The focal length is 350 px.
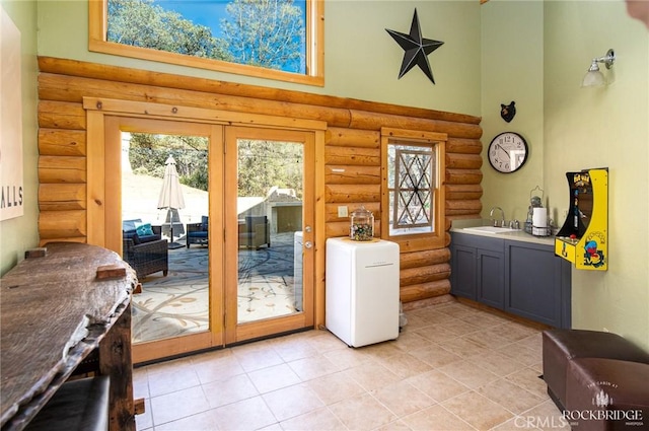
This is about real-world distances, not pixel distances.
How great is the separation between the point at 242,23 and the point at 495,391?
4.07 m

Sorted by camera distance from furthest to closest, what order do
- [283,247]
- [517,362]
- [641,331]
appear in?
[283,247]
[517,362]
[641,331]

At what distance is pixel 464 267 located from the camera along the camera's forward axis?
187 inches

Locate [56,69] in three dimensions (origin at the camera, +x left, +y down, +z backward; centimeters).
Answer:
(210, -114, -277)

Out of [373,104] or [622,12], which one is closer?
[622,12]

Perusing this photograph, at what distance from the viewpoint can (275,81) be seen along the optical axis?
3.64 m

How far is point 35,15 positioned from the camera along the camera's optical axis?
2680mm

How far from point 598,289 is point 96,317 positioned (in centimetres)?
360

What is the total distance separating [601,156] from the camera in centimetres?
307

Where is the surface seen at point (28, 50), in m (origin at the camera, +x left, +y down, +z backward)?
(2.07, -1.15, -2.47)

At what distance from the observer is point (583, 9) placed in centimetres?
339

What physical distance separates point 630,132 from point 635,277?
1088 millimetres

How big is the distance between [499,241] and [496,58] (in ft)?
8.63

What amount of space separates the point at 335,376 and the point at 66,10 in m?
3.65

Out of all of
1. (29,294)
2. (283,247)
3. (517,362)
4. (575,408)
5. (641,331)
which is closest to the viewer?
(29,294)

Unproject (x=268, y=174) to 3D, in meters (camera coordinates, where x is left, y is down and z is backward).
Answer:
(0.59, -0.42, -3.70)

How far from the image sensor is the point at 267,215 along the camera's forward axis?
372 centimetres

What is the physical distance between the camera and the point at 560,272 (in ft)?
11.9

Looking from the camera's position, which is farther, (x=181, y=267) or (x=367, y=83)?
(x=367, y=83)

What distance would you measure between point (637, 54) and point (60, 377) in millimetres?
3787

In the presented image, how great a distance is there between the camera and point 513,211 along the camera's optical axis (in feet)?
15.8

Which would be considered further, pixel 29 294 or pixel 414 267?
pixel 414 267

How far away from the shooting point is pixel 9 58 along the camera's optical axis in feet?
6.52
